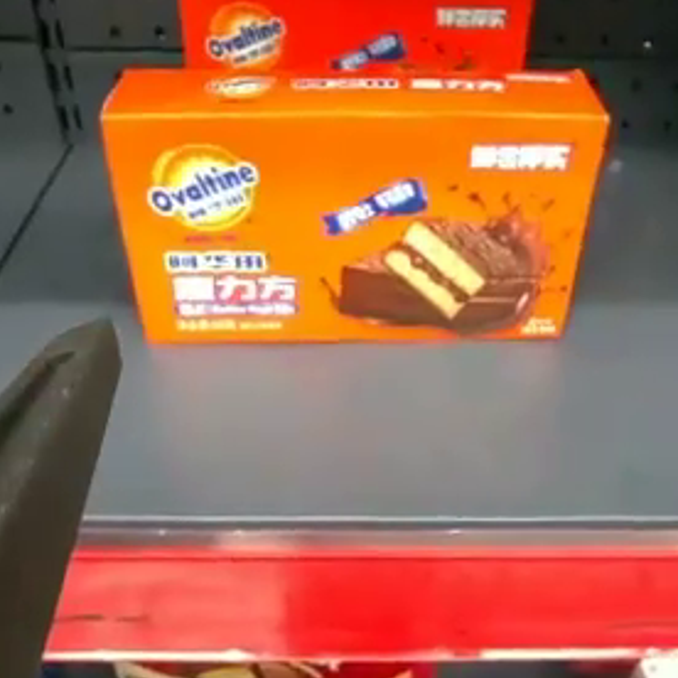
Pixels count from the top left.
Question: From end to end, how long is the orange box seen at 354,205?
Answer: About 18.0 cm.

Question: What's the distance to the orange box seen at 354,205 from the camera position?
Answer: About 30.4 cm.

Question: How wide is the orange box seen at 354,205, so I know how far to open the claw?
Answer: About 10.6 cm.

